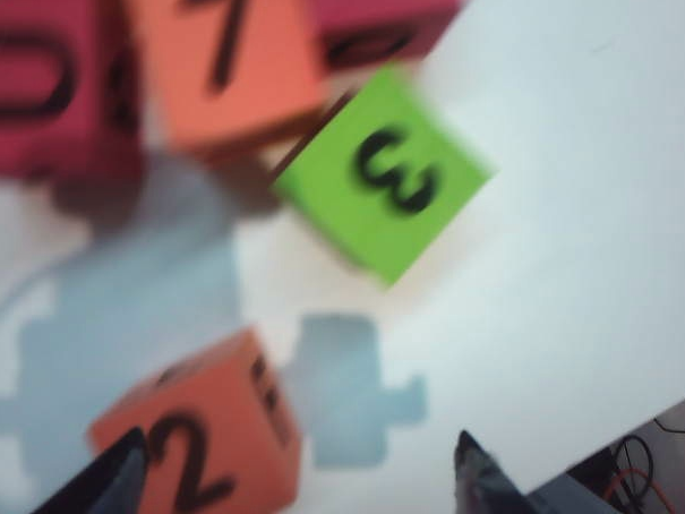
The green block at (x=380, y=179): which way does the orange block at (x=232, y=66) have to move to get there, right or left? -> right
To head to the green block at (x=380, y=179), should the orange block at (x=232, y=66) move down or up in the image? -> down
